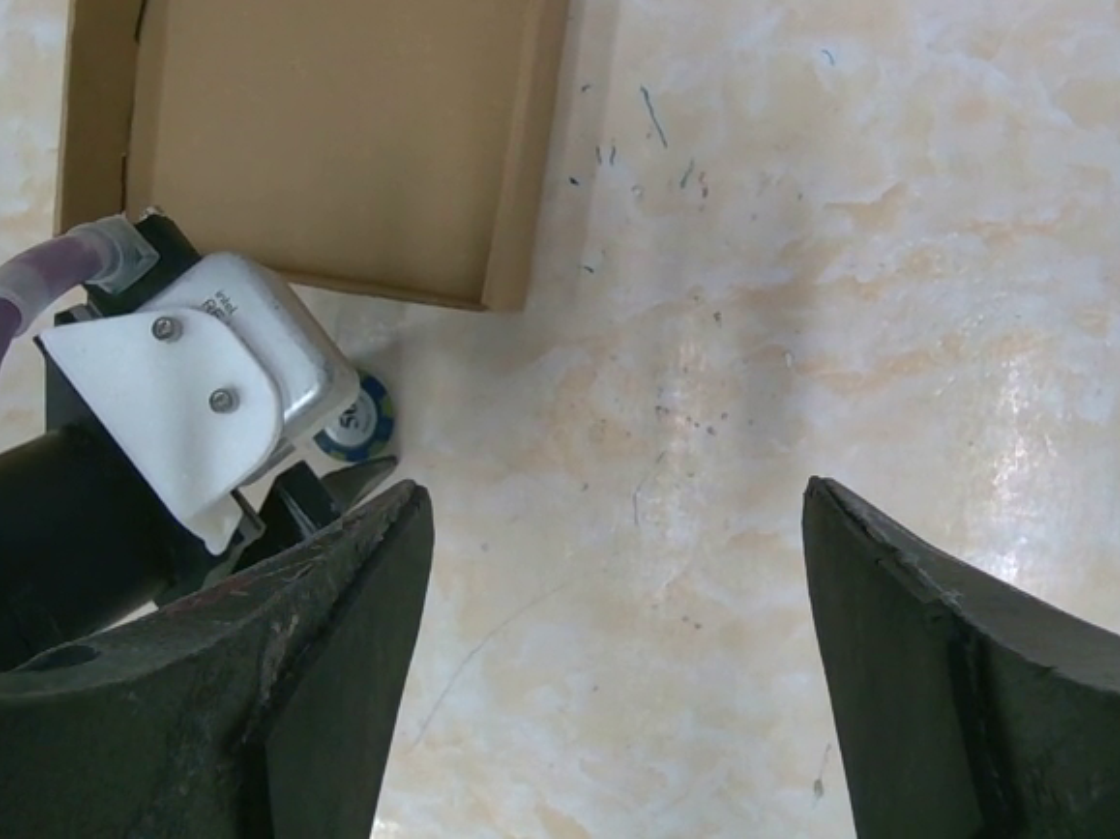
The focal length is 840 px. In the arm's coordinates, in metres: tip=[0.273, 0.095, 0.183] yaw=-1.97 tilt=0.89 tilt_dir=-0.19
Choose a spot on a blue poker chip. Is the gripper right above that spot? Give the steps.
Blue poker chip: pixel (356, 437)
Going straight down, the gripper lands at: (734, 431)
Error right in the picture ≈ -0.156 m
Error up in the picture ≈ -0.005 m
Picture right, in the arm's axes = (cos(yaw), sin(yaw)) = (cos(-1.97), sin(-1.97)) = (-0.389, -0.921)
Picture up, in the arm's axes = (-sin(yaw), cos(yaw)) = (0.921, -0.389)
Move = error right × picture right + error up × picture up = -0.156 × (-0.389, -0.921) + (-0.005) × (0.921, -0.389) = (0.056, 0.146) m
Target = tip + move = (0.273, 0.095) + (0.056, 0.146) = (0.329, 0.241) m
Distance to move = √(0.056² + 0.146²) = 0.156 m
Lined up (within 0.02 m)? 0.156 ≥ 0.02, so no
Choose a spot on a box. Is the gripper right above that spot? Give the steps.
Box: pixel (310, 84)
Going straight down, the gripper lands at: (734, 431)
Error right in the picture ≈ -0.176 m
Error up in the picture ≈ 0.142 m
Picture right, in the arm's axes = (cos(yaw), sin(yaw)) = (cos(-1.97), sin(-1.97)) = (-0.389, -0.921)
Picture up, in the arm's axes = (-sin(yaw), cos(yaw)) = (0.921, -0.389)
Move = error right × picture right + error up × picture up = -0.176 × (-0.389, -0.921) + 0.142 × (0.921, -0.389) = (0.199, 0.107) m
Target = tip + move = (0.273, 0.095) + (0.199, 0.107) = (0.472, 0.202) m
Distance to move = √(0.199² + 0.107²) = 0.226 m
Lined up (within 0.02 m)? 0.226 ≥ 0.02, so no
